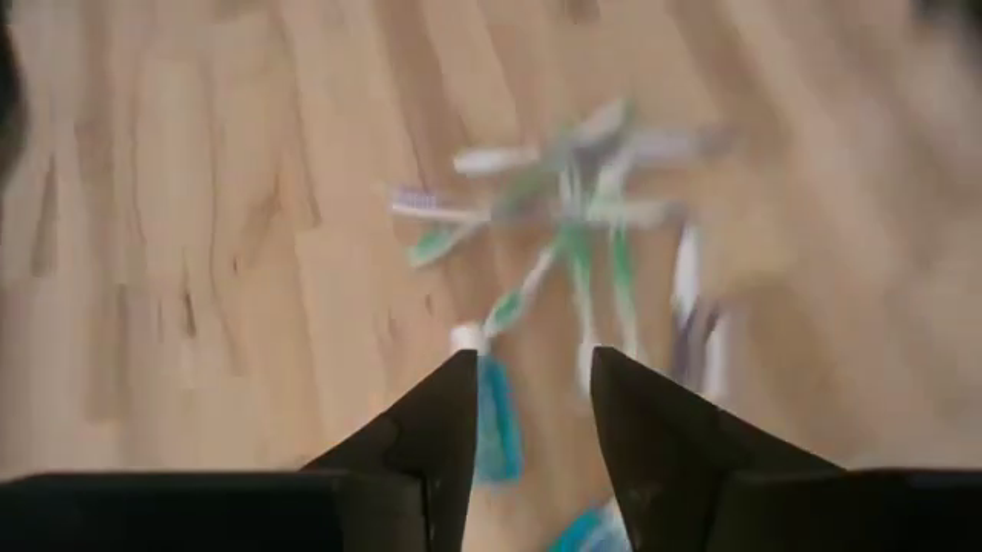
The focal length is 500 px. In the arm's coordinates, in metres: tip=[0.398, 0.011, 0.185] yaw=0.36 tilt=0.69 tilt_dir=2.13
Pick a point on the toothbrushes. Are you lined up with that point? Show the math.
Toothbrushes: pixel (580, 230)
Spot straight below the gripper: (567, 419)
Gap right in the image ≈ 0.013 m
Gap up in the image ≈ 0.121 m
Image right, in the arm's axes = (cos(yaw), sin(yaw)) = (cos(0.36), sin(0.36)) = (0.936, 0.352)
Image up, in the arm's axes = (-sin(yaw), cos(yaw)) = (-0.352, 0.936)
Move = gap right × image right + gap up × image up = 0.013 × (0.936, 0.352) + 0.121 × (-0.352, 0.936) = (-0.030, 0.118) m
New position = tip + move = (0.398, 0.011) + (-0.030, 0.118) = (0.368, 0.129) m
Distance to move = √((-0.030)² + 0.118²) = 0.122 m
Lined up (within 0.02 m)? 0.122 ≥ 0.02, so no
